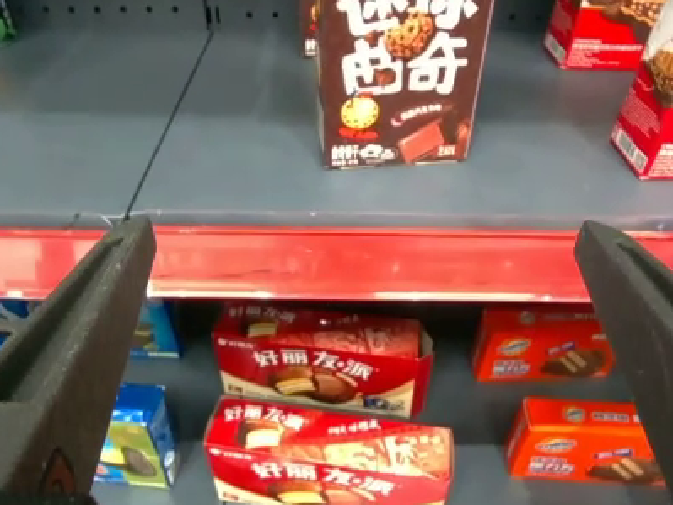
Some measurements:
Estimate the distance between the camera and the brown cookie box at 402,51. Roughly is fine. 29 centimetres.
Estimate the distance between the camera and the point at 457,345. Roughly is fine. 71 centimetres.
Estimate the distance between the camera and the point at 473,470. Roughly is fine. 60 centimetres.
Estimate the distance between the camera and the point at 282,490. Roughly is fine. 55 centimetres.
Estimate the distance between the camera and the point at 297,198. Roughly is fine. 31 centimetres.
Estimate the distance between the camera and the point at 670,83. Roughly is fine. 29 centimetres.
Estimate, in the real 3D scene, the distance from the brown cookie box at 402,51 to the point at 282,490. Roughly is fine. 44 centimetres.
